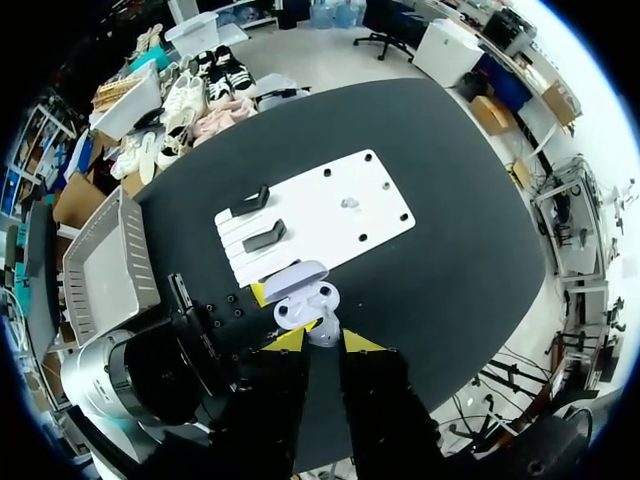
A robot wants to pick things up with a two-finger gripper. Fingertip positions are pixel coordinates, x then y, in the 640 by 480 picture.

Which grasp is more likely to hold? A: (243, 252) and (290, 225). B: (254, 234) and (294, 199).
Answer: A

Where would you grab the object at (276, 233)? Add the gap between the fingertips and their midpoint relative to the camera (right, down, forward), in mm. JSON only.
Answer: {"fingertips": [[261, 228], [273, 253]], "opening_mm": 41, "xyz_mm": [-84, -15, 305]}

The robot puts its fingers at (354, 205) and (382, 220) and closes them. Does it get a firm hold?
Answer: No

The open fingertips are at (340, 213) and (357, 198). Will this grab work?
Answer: Yes

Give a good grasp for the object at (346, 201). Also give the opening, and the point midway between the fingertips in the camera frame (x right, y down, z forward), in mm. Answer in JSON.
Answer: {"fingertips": [[333, 215], [363, 197]], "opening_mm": 58, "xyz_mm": [38, -70, 320]}

